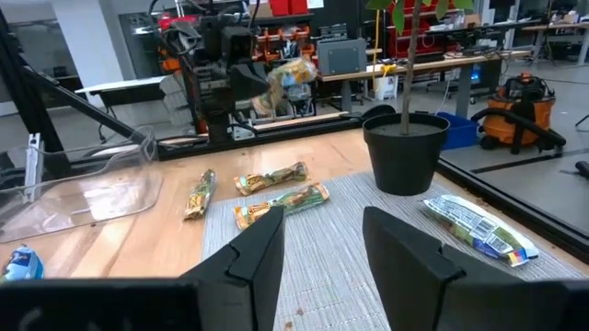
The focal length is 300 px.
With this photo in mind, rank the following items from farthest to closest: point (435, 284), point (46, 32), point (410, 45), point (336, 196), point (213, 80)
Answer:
point (46, 32), point (213, 80), point (336, 196), point (410, 45), point (435, 284)

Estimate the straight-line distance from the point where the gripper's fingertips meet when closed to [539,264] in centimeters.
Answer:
30.6

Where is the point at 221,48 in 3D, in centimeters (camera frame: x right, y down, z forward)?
(-13.8, -21.8, 54.7)

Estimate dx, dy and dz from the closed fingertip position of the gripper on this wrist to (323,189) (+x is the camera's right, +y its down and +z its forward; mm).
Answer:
(31, 17, 341)

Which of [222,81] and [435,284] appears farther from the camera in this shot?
[222,81]

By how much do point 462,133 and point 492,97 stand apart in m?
0.36

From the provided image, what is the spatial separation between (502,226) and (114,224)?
51.4 centimetres

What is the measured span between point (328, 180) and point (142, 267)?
0.990 ft

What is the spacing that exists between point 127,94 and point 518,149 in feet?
12.66

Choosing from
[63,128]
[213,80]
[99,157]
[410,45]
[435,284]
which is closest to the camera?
[435,284]

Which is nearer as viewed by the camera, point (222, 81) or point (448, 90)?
point (222, 81)

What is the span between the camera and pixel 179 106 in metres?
2.47

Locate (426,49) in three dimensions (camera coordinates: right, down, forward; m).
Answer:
(1.411, -1.269, 3.199)

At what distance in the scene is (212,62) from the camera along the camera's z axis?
560mm

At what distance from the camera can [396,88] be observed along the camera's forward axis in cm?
347.2

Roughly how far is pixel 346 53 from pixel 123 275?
6.920 feet

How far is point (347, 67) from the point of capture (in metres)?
2.19

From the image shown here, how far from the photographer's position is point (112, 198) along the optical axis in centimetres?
45.7

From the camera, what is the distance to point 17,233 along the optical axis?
0.44 m

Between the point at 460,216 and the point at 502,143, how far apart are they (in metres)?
2.52

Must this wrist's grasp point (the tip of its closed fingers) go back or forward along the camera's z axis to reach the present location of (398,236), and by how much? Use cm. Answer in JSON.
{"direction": "back", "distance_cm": 3.0}

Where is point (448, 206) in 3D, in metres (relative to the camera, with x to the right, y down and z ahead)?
(0.185, 0.048, 0.359)

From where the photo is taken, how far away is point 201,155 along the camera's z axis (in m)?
0.70

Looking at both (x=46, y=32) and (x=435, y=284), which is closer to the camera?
(x=435, y=284)

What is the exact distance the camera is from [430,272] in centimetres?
6.3

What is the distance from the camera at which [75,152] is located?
693 millimetres

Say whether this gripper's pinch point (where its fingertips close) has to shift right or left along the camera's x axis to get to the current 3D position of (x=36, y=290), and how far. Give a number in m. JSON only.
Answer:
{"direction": "left", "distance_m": 0.041}
